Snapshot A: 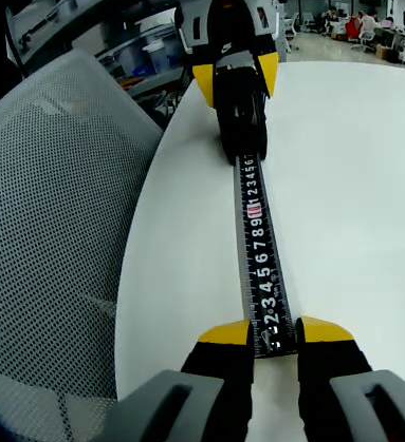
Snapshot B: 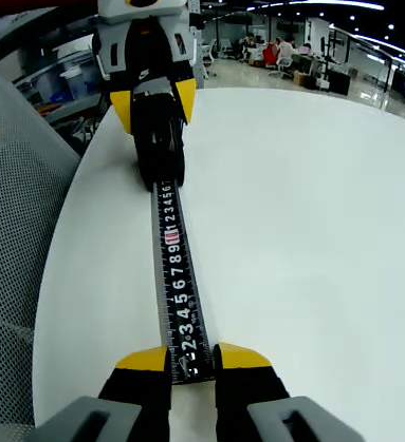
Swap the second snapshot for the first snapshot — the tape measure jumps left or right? right
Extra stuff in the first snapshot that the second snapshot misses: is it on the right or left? left
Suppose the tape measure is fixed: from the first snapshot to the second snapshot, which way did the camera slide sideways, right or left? right
